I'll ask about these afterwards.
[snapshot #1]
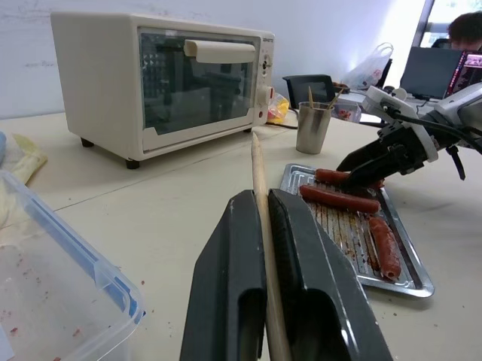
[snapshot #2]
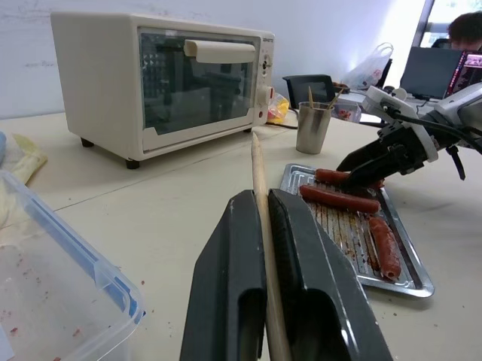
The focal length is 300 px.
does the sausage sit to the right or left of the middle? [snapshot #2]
right
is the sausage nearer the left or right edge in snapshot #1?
right
